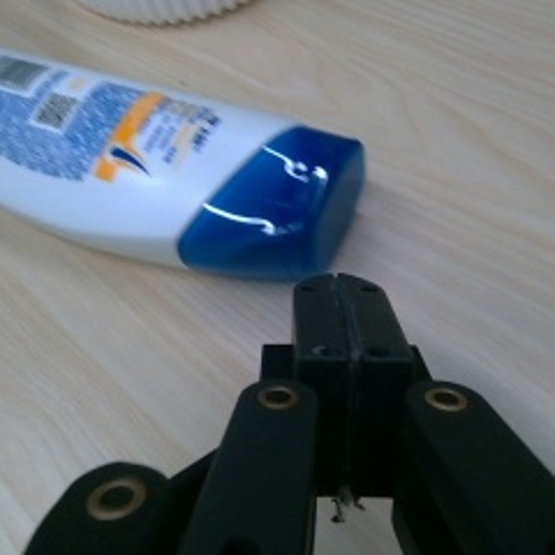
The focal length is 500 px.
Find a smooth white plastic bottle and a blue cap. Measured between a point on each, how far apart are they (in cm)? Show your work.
Smooth white plastic bottle: at (181, 179), depth ≈ 14.4 cm
Blue cap: at (264, 232), depth ≈ 13.7 cm
Gap across the image ≈ 2.9 cm
Depth gap = 14.4 − 13.7 = 0.7 cm
Total distance = √(gap across the image² + depth gap²) = √(2.9² + 0.7²) = 3.0 cm
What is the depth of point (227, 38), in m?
0.23
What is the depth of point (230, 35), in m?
0.23
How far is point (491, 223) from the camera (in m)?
0.16
